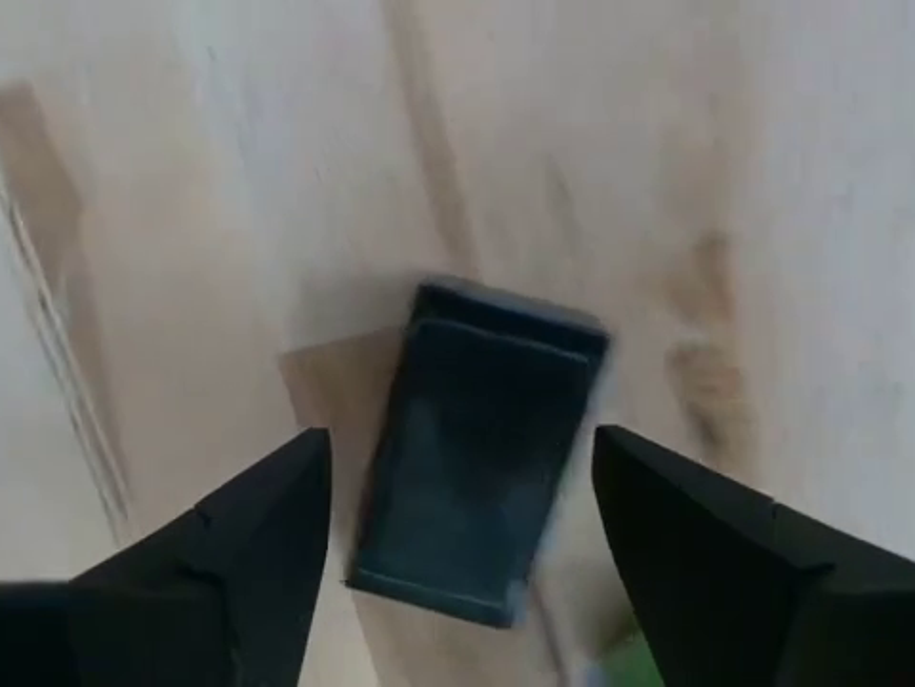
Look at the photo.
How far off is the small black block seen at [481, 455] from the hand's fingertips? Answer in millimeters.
2 millimetres
